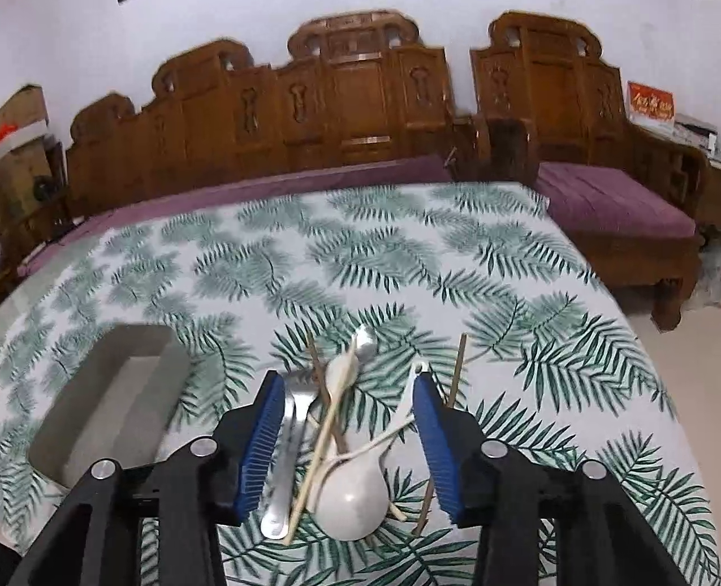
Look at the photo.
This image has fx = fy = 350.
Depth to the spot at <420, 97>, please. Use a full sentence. The z-distance from the camera to the spot at <420, 97> is 117.9 centimetres.
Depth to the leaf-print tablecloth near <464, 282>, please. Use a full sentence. The z-distance from the camera to the leaf-print tablecloth near <464, 282> is 42.4 centimetres.
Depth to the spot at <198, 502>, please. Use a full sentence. The z-distance from the camera to the spot at <198, 502> is 5.7 centimetres.
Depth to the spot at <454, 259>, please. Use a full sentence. The z-distance from the camera to the spot at <454, 259> is 47.0 centimetres.
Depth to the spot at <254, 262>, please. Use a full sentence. The z-distance from the camera to the spot at <254, 262> is 53.2 centimetres.
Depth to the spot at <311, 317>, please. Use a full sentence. The z-distance from the camera to the spot at <311, 317> is 40.4 centimetres.
